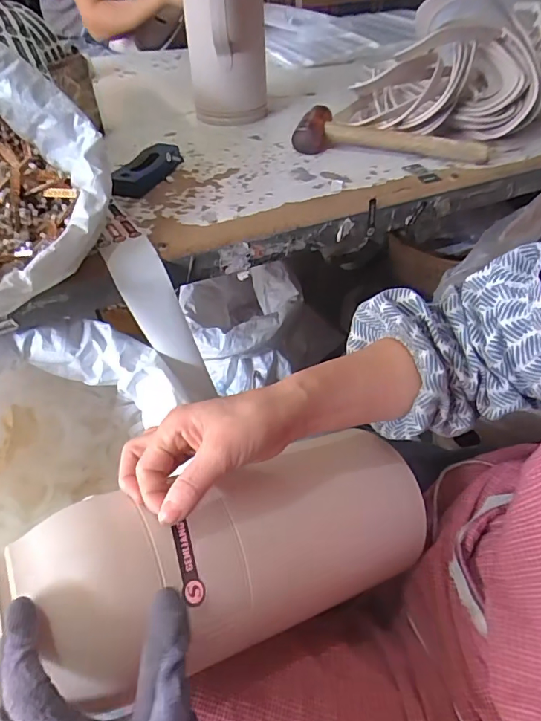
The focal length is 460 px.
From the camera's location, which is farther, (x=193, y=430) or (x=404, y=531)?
(x=404, y=531)

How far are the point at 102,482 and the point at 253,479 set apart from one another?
1.290ft

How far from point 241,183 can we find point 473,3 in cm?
57.1

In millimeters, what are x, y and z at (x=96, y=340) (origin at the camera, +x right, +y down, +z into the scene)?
(-216, -25, 577)

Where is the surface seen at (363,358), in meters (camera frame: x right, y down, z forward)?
(0.070, -0.001, 0.351)

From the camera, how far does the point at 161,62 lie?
1210 millimetres

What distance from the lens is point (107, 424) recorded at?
661mm

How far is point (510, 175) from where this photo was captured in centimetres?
71.9

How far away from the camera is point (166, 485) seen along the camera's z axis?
29.4 cm

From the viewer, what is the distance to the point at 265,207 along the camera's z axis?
619 millimetres

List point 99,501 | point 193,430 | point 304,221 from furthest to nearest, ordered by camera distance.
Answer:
1. point 304,221
2. point 99,501
3. point 193,430

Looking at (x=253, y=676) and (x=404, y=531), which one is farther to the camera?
(x=404, y=531)

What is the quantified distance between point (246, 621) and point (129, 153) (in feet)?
2.476

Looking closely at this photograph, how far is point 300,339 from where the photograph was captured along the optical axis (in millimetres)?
1238

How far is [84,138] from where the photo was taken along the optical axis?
548 mm

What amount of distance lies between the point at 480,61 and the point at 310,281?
0.820 meters

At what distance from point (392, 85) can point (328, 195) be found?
331 millimetres

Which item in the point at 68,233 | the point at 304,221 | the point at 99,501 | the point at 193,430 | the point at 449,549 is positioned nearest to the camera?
the point at 193,430

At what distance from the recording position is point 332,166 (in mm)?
716

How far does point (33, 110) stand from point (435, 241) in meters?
1.115

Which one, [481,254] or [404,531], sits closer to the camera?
[404,531]

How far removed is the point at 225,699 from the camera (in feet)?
1.066

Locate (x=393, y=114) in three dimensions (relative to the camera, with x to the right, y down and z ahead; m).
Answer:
(0.193, -0.385, 0.727)
